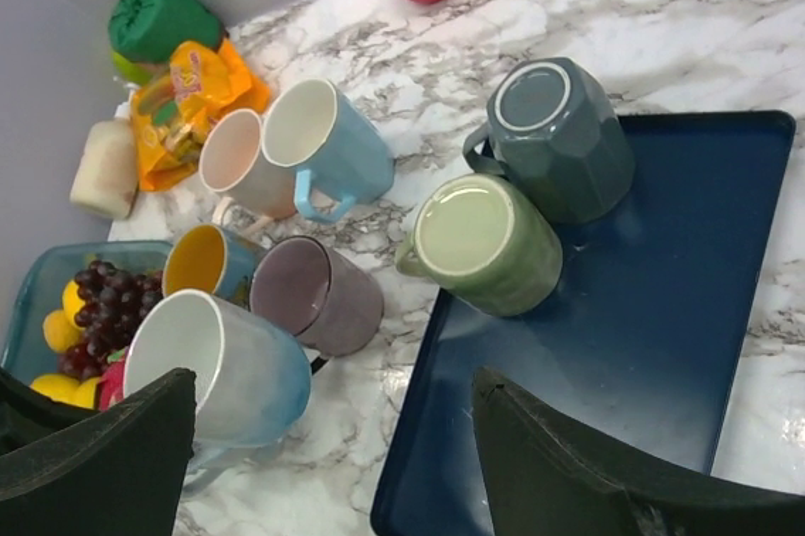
### Sideways direction to move the gripper toward the grey-blue mug at column 554, row 134?
right

### which way should the gripper go, right or left, to give the slate-blue mug at column 359, row 155 more room?
left

### In the camera's frame, what displacement brings the pale green mug at column 479, row 240 to where the grey-blue mug at column 554, row 134 is? Give left/right, up/down and forward/back. Report lengths in m. Count right and down and forward as positive.
[+0.039, -0.061, -0.031]

### Which direction in the image, down or up, should the pale green mug at column 479, row 240 be moved toward the slate-blue mug at column 359, row 155?
up

